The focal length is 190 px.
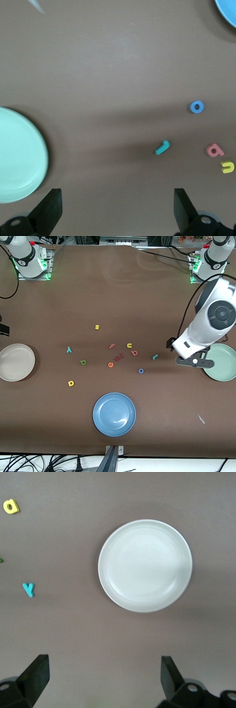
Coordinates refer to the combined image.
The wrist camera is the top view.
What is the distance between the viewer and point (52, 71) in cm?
37.1

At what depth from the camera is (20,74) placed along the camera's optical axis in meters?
0.376

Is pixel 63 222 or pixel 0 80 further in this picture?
pixel 63 222

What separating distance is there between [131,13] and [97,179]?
332 millimetres

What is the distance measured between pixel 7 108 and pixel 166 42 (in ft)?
1.096

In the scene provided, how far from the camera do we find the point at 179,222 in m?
0.130

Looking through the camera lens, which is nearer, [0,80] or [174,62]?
[174,62]

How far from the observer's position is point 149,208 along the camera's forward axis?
41.1 centimetres

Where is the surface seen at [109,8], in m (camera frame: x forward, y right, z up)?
(0.344, -0.015, 0.197)

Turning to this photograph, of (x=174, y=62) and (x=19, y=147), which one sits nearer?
(x=174, y=62)

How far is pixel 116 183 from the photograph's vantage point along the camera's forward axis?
405 mm

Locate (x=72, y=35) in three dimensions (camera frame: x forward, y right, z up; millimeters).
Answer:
(357, -84, 152)

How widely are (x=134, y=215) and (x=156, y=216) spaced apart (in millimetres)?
49

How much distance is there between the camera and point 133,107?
37.4 cm

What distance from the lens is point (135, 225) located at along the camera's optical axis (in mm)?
421

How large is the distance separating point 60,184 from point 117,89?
238mm

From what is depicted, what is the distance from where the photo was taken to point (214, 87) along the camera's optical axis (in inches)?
14.06
